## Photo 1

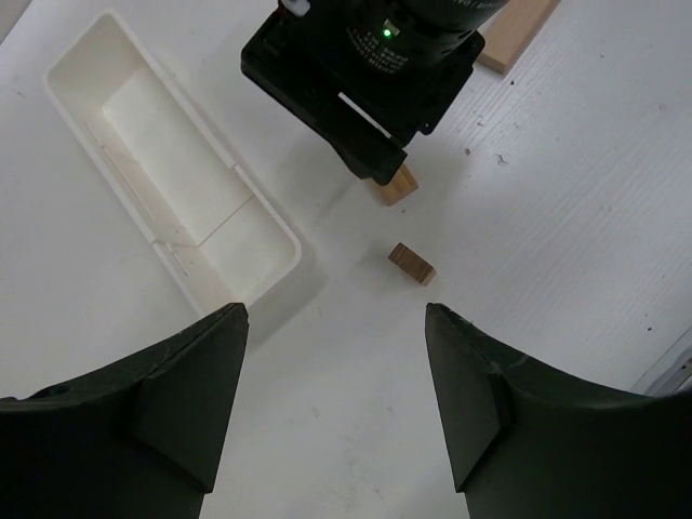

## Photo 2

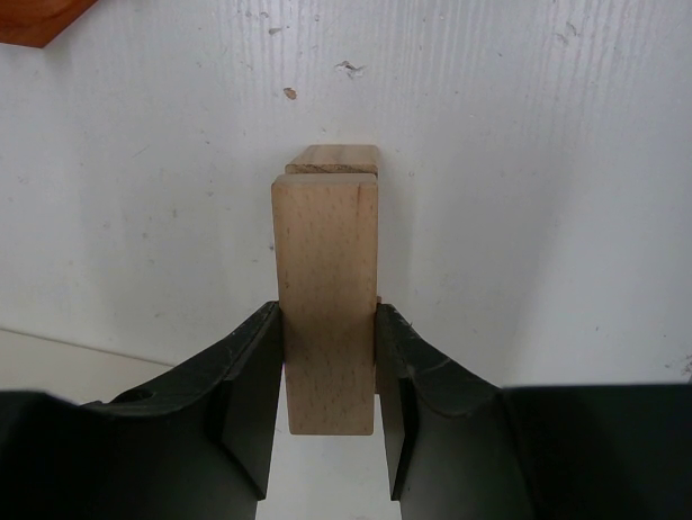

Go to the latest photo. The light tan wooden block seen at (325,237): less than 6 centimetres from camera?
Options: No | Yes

No

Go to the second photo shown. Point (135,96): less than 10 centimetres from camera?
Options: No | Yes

No

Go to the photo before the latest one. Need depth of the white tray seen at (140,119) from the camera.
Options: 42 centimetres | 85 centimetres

42 centimetres

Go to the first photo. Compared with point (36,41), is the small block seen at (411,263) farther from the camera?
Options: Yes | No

No

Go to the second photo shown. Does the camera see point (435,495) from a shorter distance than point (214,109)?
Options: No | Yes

Yes

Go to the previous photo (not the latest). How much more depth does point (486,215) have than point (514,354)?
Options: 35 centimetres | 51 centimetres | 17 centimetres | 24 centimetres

24 centimetres

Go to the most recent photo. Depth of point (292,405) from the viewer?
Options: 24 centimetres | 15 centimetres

15 centimetres

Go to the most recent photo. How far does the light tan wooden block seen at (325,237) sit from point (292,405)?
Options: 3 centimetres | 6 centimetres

6 centimetres

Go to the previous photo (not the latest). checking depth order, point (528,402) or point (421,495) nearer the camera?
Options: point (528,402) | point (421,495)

point (528,402)

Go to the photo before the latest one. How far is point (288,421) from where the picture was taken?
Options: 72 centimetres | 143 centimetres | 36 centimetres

36 centimetres

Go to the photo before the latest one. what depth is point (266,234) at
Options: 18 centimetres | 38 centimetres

38 centimetres

